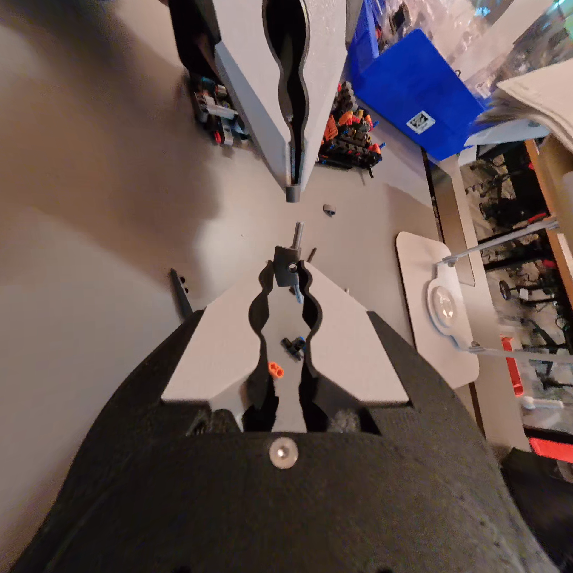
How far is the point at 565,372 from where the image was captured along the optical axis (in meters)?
3.26

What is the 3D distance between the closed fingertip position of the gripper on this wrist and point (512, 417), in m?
0.53

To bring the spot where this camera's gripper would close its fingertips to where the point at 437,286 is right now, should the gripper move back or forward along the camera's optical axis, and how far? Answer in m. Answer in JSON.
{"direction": "forward", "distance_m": 0.213}

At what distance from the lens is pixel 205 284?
0.597ft

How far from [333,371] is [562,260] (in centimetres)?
172.4

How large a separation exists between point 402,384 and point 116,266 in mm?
170

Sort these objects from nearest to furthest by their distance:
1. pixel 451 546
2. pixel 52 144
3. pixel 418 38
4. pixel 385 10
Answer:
pixel 451 546 < pixel 52 144 < pixel 418 38 < pixel 385 10

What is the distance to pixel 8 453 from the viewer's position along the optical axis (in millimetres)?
113

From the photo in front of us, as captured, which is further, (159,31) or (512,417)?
(512,417)

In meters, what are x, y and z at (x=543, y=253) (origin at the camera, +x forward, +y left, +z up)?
(1.423, -1.523, 0.197)

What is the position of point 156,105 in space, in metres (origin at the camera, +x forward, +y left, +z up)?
(0.193, 0.105, 0.145)

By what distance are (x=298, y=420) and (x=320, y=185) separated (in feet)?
0.81

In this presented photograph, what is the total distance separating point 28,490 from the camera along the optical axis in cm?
11.3

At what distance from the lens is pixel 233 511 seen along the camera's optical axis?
4.2cm

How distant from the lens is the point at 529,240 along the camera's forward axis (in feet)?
9.75

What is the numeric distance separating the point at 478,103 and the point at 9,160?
562mm

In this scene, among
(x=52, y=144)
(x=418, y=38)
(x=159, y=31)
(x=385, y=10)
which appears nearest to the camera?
(x=52, y=144)

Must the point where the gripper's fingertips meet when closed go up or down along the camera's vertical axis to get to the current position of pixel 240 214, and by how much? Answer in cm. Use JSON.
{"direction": "up", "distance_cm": 5.0}

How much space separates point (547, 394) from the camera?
283.0cm

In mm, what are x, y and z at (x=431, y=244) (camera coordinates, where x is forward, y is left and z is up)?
(396, -239, 69)

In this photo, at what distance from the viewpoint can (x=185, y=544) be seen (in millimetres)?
38

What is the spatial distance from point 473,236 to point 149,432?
65.4cm

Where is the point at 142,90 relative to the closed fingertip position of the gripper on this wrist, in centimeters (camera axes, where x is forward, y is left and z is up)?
(3.8, 11.5, 14.0)

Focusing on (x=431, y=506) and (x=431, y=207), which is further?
(x=431, y=207)

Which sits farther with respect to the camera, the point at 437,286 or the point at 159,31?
the point at 437,286

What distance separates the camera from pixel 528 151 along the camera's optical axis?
1.30 metres

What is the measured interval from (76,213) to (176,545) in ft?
0.59
